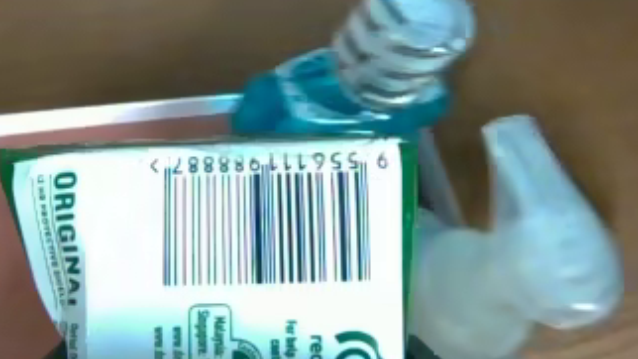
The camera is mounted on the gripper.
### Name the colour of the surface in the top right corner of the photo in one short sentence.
The surface there is brown.

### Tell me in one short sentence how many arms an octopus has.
An octopus has eight arms.

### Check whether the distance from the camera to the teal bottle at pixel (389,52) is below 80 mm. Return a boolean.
False

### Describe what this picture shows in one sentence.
A white package with green edges and a barcode is close to the camera, with a teal bottle and a translucent pump-topped container blurred behind it on a brown surface.

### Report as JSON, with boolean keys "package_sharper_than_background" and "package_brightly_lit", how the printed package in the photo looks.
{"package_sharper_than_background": true, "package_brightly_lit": true}

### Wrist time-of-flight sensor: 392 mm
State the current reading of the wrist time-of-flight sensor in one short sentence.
The wrist time-of-flight sensor reads 392 mm.

